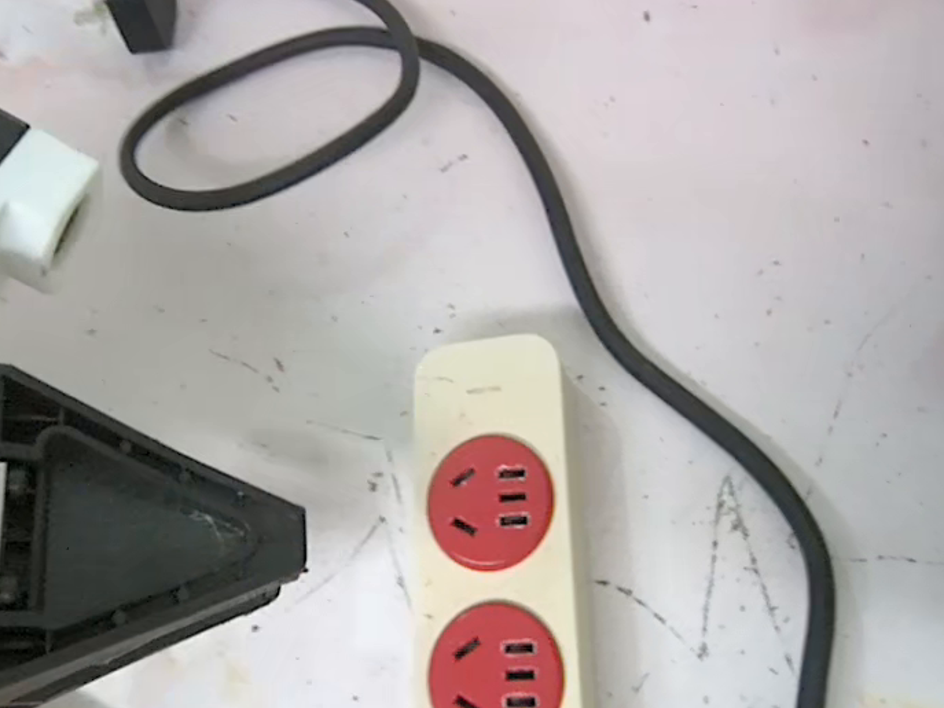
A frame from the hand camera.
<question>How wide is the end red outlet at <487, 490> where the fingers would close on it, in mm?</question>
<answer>36 mm</answer>
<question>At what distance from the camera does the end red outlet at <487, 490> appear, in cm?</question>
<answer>26.3 cm</answer>
